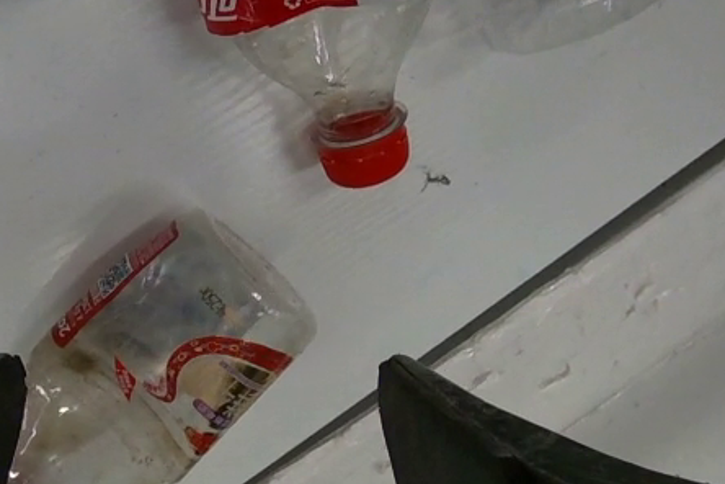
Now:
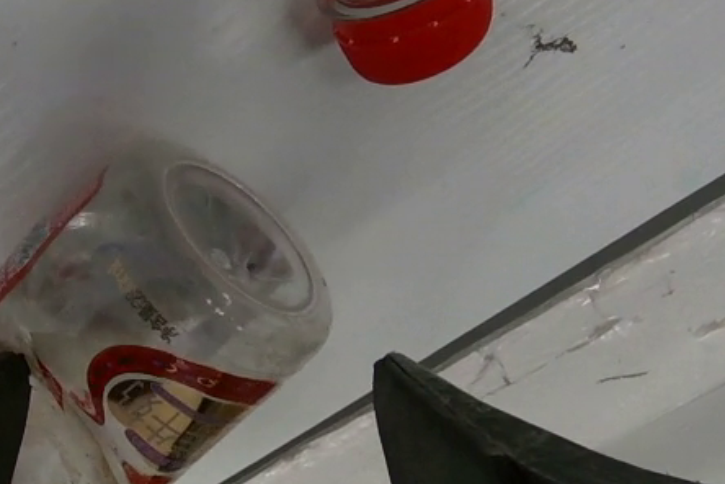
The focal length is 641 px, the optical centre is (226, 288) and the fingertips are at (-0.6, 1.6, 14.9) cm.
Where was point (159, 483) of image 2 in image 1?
[210, 439]
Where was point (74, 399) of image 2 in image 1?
[146, 387]
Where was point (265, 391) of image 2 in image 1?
[283, 363]
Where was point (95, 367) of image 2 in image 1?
[175, 356]
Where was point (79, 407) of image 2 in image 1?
[149, 393]
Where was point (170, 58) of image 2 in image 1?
[213, 166]
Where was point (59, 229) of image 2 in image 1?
[143, 265]
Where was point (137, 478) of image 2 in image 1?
[197, 437]
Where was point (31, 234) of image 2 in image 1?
[110, 272]
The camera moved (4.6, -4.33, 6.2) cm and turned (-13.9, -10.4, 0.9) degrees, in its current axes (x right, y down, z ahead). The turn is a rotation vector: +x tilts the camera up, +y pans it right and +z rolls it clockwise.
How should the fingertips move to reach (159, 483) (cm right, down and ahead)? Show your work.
Same point in image 1: (210, 439)
Lens distortion: small
Corrected for the turn = (210, 439) rotated by (13.9, 10.4, -0.9) degrees = (328, 281)
Shift in y = 281 - 483 = -202 px
Pixels from centre = 281 - 288 = -7 px
Depth = (focal length × move down - pixels from centre × move ahead) / shift = (641 × (-4.33) - (-7) × 6.2) / (-202) = (-2775.53 - (-43.4)) / (-202) = -2732.13 / (-202) = 13.5 cm
Right of the camera = (x - centre x) × depth / focal length = (159 - 226) × 13.5 / 641 = -1.4 cm
Down from the camera = (y - centre y) × depth / focal length = (483 - 288) × 13.5 / 641 = 4.1 cm
From the fingertips = (right, down, depth) - fingertips = (-1.4, 4.1, 13.5) - (-0.6, 1.6, 14.9) = (-0.8, 2.5, -1.4) cm
Would closing now pinch that exact spot? maybe
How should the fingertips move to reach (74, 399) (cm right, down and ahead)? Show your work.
Same point in image 1: (146, 387)
Lens distortion: small
Corrected for the turn = (146, 387) rotated by (13.9, 10.4, -0.9) degrees = (264, 230)
Shift in x = 264 - 74 = 190 px
Pixels from centre = 264 - 226 = 38 px
Depth = (focal length × move right - pixels from centre × move ahead) / shift = (641 × 4.6 - 38 × 6.2) / 190 = (2948.6 - 235.6) / 190 = 2713 / 190 = 14.3 cm
Right of the camera = (x - centre x) × depth / focal length = (74 - 226) × 14.3 / 641 = -3.4 cm
Down from the camera = (y - centre y) × depth / focal length = (399 - 288) × 14.3 / 641 = 2.5 cm
From the fingertips = (right, down, depth) - fingertips = (-3.4, 2.5, 14.3) - (-0.6, 1.6, 14.9) = (-2.8, 0.9, -0.6) cm
Would closing now pinch that exact spot? maybe
